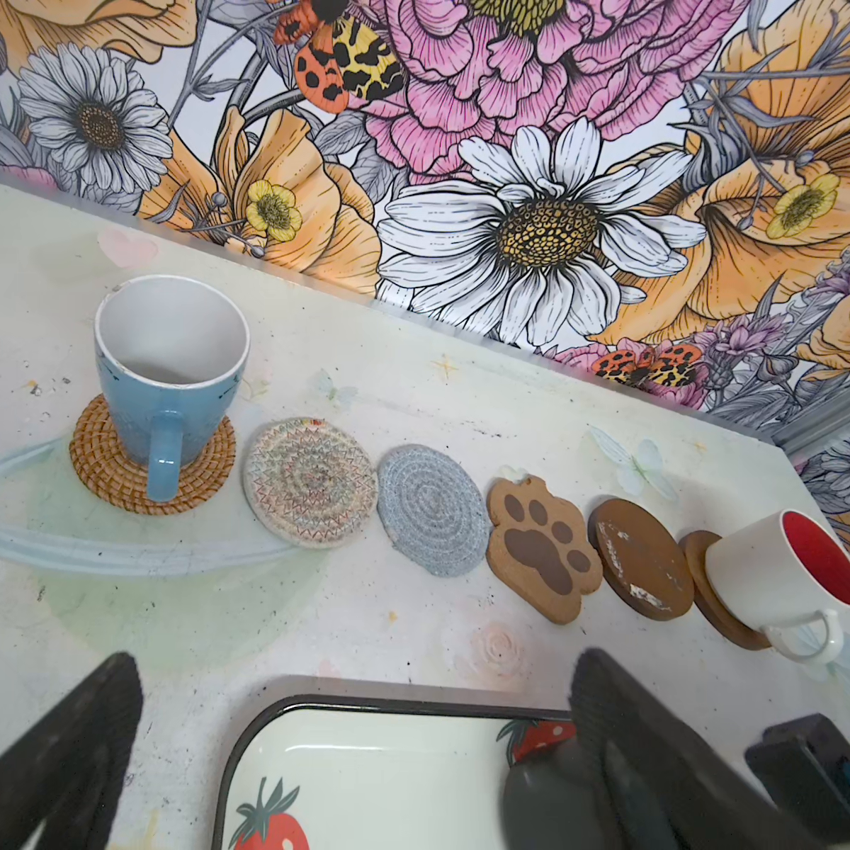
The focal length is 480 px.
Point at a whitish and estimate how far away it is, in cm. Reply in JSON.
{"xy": [308, 482], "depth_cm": 36.7}
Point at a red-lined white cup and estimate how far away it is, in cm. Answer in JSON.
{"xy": [779, 574], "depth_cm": 40.8}
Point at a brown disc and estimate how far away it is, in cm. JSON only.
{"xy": [698, 574], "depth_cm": 46.4}
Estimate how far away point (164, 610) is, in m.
0.286
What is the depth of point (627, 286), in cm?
56.2
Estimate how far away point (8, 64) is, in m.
0.406
